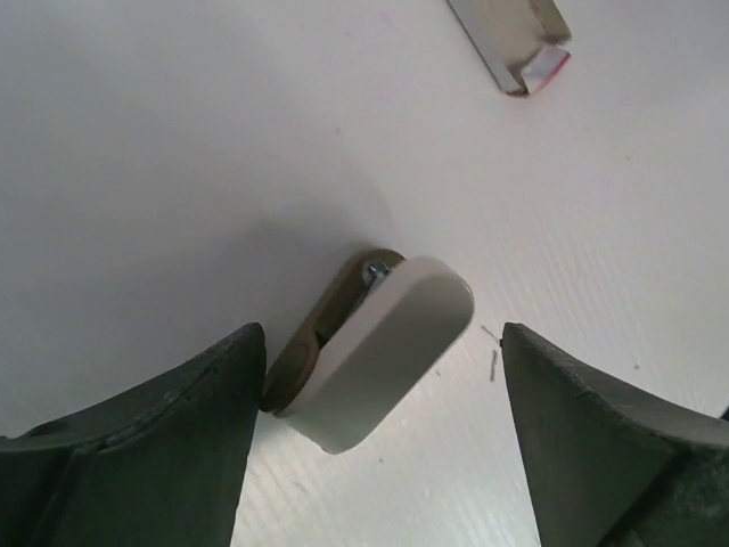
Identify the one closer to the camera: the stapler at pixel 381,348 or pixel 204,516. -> pixel 204,516
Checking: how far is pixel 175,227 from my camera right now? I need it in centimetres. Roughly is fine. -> 14 cm
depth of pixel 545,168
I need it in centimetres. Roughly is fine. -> 21 cm
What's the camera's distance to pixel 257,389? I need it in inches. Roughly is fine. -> 6 in
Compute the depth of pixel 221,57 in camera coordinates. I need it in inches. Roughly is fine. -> 6 in
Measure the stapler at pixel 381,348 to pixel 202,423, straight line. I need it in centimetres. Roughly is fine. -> 5 cm
